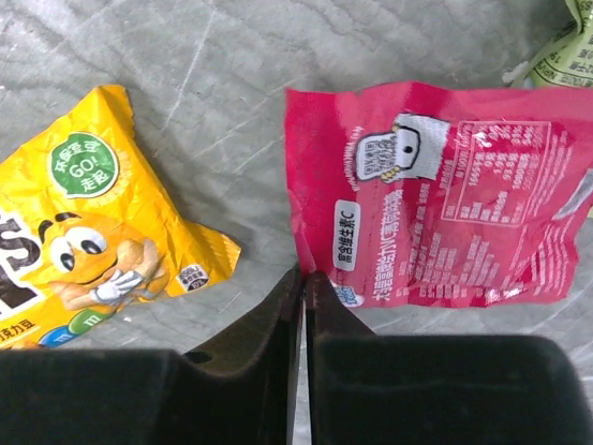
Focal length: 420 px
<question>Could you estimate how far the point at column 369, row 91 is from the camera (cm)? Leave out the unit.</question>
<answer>10.3</answer>
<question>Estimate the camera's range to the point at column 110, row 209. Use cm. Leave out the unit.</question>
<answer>11.0</answer>
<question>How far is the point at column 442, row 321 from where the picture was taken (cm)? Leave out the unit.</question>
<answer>17.2</answer>
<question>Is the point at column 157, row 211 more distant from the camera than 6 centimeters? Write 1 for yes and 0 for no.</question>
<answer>1</answer>
